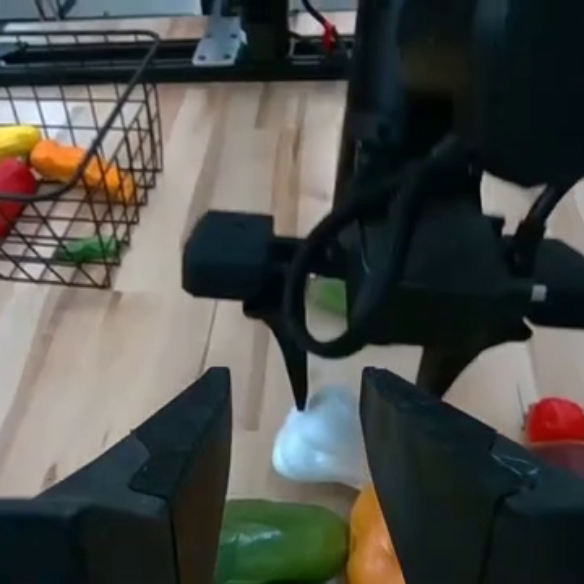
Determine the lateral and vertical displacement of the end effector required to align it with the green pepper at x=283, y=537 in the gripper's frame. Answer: 0.6 centimetres to the right / 14.9 centimetres down.
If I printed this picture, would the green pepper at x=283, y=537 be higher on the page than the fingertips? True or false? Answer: False.
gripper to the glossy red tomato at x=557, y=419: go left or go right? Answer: Right.
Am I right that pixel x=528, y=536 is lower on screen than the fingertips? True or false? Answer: True.
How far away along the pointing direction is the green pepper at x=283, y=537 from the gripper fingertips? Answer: 11.1 centimetres.
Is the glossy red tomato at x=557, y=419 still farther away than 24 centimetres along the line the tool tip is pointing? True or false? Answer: False.
